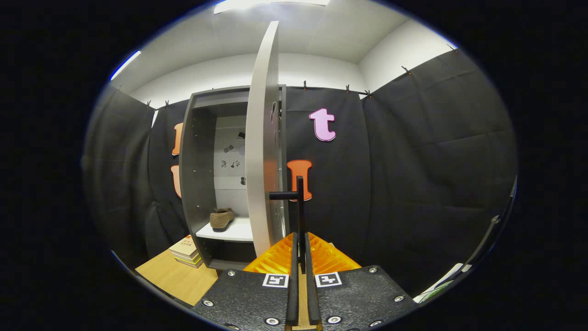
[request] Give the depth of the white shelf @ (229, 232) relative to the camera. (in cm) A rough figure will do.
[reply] 13 cm.
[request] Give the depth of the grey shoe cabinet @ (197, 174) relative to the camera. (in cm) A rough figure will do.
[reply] 14 cm.
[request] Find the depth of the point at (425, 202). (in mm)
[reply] 165 mm.
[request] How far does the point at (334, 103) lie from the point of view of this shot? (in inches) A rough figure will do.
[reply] 10 in.
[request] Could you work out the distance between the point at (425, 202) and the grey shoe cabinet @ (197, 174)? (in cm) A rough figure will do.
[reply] 31 cm.
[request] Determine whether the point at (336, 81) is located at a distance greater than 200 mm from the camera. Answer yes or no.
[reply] Yes.
